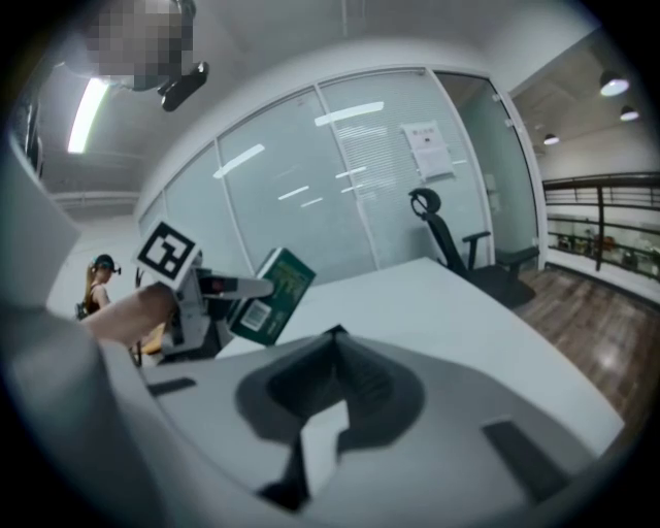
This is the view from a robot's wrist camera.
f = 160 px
Seen from the camera, pixel (x=290, y=139) lies at a depth of 106.9 cm.
Relative to pixel (x=231, y=278), pixel (x=362, y=157) is further back by 86.6 cm.
As the crow flies, the pack at (x=270, y=296) to pixel (x=362, y=157) is 121.1 cm.
